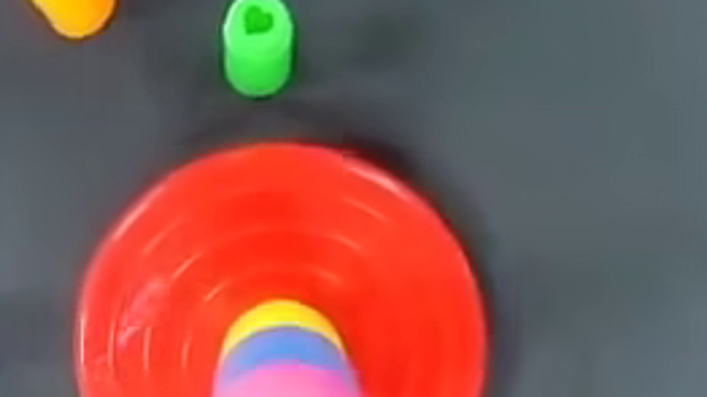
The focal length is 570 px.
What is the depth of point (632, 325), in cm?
25.5
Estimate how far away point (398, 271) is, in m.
0.22
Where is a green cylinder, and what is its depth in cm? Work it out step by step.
Location: (255, 25)
Endpoints: (222, 44), (292, 44)
Size in the image = 292 − 222 = 70 px
Actual size ≈ 2.5 cm
Depth = focal length × actual size / size in the image = 570 × 2.5 / 70 = 20.4 cm
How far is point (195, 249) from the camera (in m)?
0.22
